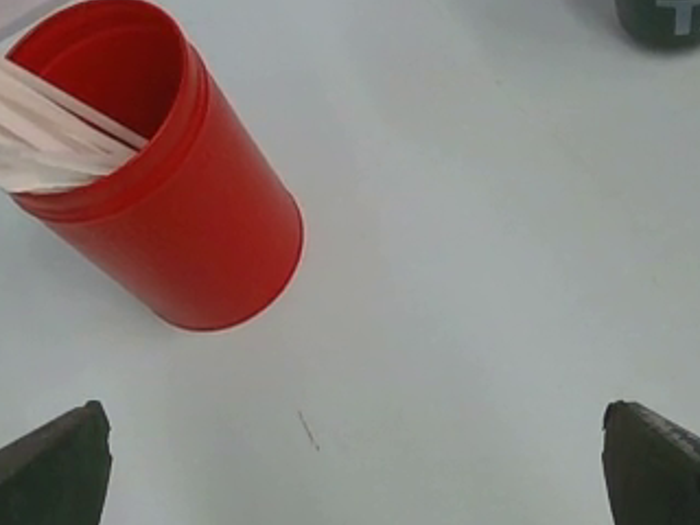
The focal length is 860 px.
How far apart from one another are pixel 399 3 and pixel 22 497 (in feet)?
1.622

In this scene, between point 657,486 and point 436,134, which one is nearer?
point 657,486

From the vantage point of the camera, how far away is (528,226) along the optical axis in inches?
18.25

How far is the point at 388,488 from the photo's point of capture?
1.384ft

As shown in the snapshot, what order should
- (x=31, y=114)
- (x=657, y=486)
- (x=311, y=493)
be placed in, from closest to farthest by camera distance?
(x=657, y=486), (x=31, y=114), (x=311, y=493)

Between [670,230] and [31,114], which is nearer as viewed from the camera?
[31,114]

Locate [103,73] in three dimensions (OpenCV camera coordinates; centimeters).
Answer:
(-12.5, -9.5, 44.2)

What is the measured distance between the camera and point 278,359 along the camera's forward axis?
47.1 cm

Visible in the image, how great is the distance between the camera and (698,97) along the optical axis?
18.42 inches

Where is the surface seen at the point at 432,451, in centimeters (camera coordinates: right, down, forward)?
(4.1, 9.5, 42.4)

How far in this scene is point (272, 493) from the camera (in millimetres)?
438

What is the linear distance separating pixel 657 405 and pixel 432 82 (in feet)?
0.772

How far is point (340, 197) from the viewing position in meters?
0.506

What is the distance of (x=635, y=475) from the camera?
5.07 inches

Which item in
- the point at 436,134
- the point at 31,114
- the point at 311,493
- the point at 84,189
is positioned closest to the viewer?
the point at 84,189

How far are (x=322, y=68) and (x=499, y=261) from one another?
182 mm

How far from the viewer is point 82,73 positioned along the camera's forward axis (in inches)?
17.23

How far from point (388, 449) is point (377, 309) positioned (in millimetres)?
79

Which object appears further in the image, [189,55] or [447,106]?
[447,106]

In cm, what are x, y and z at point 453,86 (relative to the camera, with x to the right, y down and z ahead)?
(6.2, -10.4, 51.7)

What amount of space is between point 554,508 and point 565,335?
0.088 metres

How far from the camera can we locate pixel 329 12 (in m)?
0.571

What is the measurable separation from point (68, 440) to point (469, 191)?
379 mm
